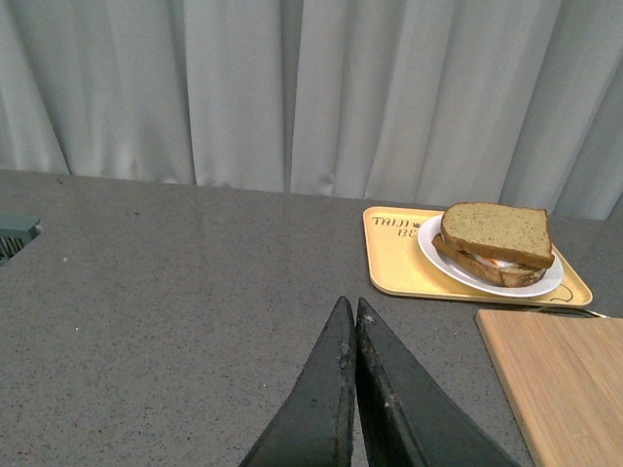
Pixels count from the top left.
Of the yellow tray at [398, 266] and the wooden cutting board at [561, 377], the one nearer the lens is the wooden cutting board.
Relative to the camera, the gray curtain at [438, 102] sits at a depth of 64.5 cm.
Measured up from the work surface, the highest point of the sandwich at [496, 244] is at 8.3 cm.
